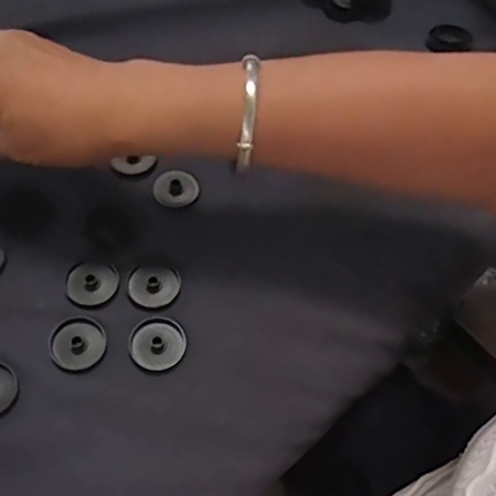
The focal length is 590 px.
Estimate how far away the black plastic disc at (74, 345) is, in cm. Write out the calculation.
Endpoints: (49, 344), (107, 344)
Actual span ≈ 3.5 cm
Apparent span = 107 - 49 = 58 px
Depth = focal length * actual span / apparent span = 590 * 3.5 / 58 = 35.6 cm
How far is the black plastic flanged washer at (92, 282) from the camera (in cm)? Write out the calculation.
Endpoints: (65, 284), (119, 284)
Actual span ≈ 3.4 cm
Apparent span = 119 - 65 = 54 px
Depth = focal length * actual span / apparent span = 590 * 3.4 / 54 = 37.1 cm
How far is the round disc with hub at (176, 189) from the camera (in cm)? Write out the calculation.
Endpoints: (152, 189), (200, 189)
Actual span ≈ 3.2 cm
Apparent span = 200 - 152 = 48 px
Depth = focal length * actual span / apparent span = 590 * 3.2 / 48 = 39.3 cm
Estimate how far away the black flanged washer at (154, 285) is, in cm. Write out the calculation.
Endpoints: (127, 288), (180, 288)
Actual span ≈ 3.3 cm
Apparent span = 180 - 127 = 53 px
Depth = focal length * actual span / apparent span = 590 * 3.3 / 53 = 36.7 cm
